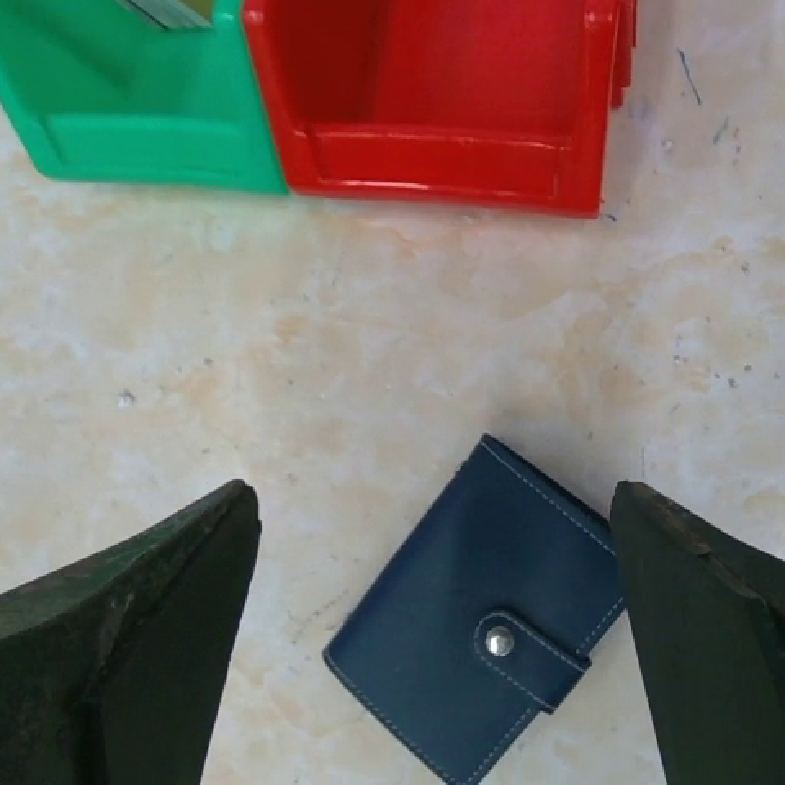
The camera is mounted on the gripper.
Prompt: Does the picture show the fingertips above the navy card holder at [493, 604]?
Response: yes

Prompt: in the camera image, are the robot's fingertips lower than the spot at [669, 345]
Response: yes

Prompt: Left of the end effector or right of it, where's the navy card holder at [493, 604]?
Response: right

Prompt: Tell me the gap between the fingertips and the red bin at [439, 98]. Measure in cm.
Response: 20.1 cm

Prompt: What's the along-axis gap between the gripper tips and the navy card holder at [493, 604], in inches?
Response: 1.0 in

